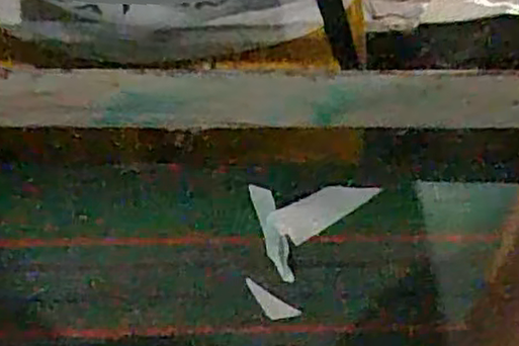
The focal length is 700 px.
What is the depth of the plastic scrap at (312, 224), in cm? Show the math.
Edge pixels: (248, 191), (381, 191)
Real size ≈ 6.3 cm
Size in the image = 381 − 248 = 133 px
Depth = focal length × real size ÷ size in the image = 700 × 6.3 ÷ 133 = 33.2 cm
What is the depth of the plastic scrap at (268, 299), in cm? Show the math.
Edge pixels: (245, 278), (301, 314)
Real size ≈ 2.8 cm
Size in the image = √((301 − 245)² + (314 − 278)²) = 67 px
Depth = focal length × real size ÷ size in the image = 700 × 2.8 ÷ 67 = 29.3 cm
